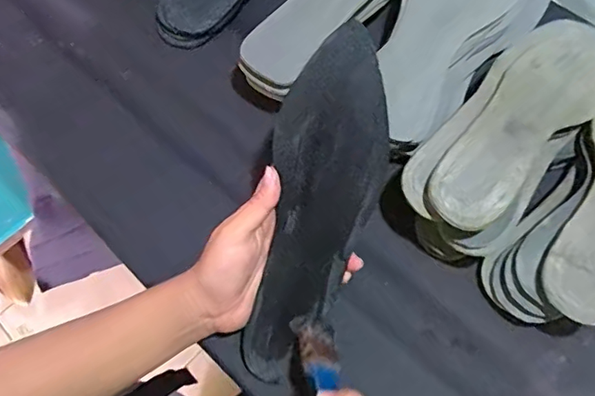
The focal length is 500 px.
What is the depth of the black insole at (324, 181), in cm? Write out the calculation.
Opposite edges: (345, 24), (297, 358)
Real size ≈ 24.1 cm
Apparent size = √((345 - 297)² + (358 - 24)²) = 337 px
Distance = focal length · real size / apparent size = 500 · 24.1 / 337 = 35.8 cm
